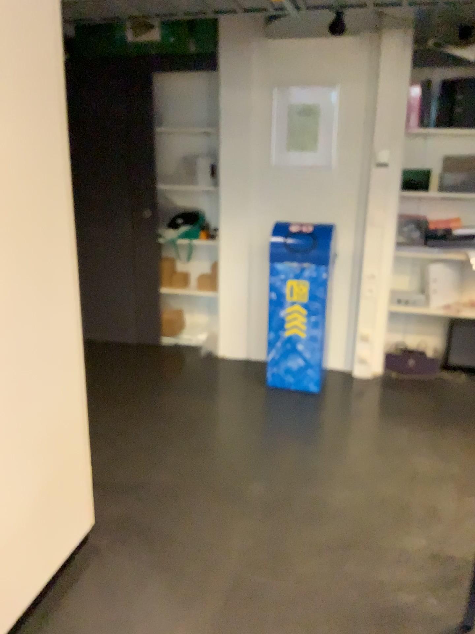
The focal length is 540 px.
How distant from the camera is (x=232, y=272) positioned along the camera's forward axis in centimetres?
392

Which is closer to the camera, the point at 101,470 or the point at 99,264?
the point at 101,470

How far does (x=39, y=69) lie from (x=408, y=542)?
212 cm

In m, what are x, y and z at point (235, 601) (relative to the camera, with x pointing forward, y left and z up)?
(1.83, 0.01, -0.98)

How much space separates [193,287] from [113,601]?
2.75 m

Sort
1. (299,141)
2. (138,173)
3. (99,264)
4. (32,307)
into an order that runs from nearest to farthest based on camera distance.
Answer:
1. (32,307)
2. (299,141)
3. (138,173)
4. (99,264)

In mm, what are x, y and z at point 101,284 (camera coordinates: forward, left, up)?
(4281, 1090, 241)

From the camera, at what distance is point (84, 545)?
208 cm

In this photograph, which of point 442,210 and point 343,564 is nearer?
point 343,564

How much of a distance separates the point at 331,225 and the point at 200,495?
6.26 feet

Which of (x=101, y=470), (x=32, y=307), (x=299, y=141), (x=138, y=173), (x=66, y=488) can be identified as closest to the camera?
(x=32, y=307)

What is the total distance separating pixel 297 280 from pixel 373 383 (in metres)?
0.97

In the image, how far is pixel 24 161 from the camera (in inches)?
60.2

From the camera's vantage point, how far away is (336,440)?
9.55ft

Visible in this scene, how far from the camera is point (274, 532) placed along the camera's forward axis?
7.15 feet

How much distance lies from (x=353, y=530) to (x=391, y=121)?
2498 mm

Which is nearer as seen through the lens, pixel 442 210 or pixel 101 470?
pixel 101 470

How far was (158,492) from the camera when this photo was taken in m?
2.42

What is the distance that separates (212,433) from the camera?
296cm

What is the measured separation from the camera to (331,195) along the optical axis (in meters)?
3.60

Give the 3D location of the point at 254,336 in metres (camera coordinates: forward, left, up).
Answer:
(4.01, -0.12, -0.16)

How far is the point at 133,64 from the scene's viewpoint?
375cm

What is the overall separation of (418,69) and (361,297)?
1464mm
